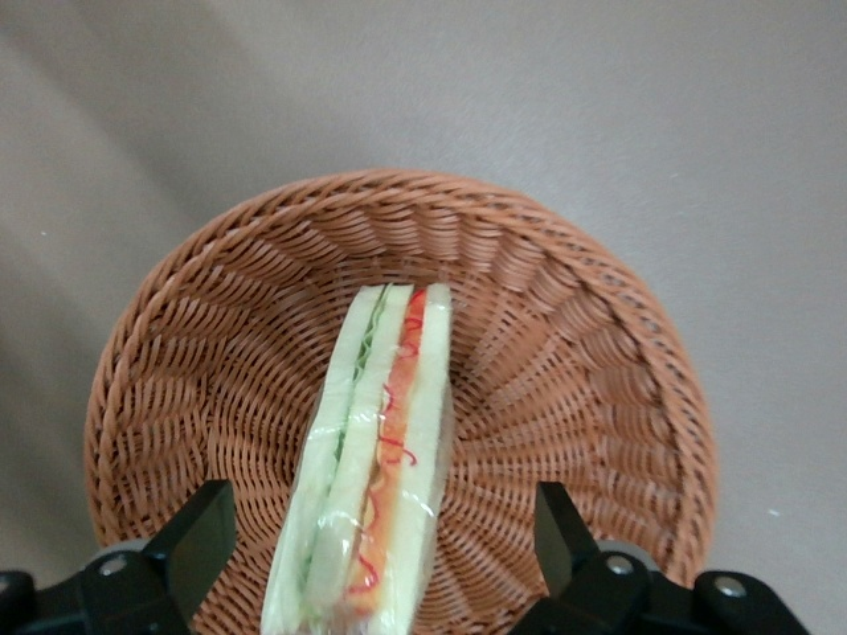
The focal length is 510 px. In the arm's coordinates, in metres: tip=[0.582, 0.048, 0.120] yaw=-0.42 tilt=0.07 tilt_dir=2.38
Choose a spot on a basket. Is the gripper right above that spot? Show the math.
Basket: at (577, 393)
Going straight down, the gripper lands at: (398, 454)
Offset right in the picture ≈ 0.084 m
Offset up in the picture ≈ 0.001 m
Picture right, in the arm's axes = (cos(yaw), sin(yaw)) = (cos(-0.42), sin(-0.42)) = (0.913, -0.408)
Picture up, in the arm's axes = (-sin(yaw), cos(yaw)) = (0.408, 0.913)
Move = offset right * picture right + offset up * picture up = 0.084 * (0.913, -0.408) + 0.001 * (0.408, 0.913) = (0.077, -0.033) m
Target = tip + move = (0.582, 0.048) + (0.077, -0.033) = (0.659, 0.015) m
Length of the move = sqrt(0.077^2 + (-0.033)^2) = 0.084 m
Lined up (within 0.02 m)? 0.084 >= 0.02, so no
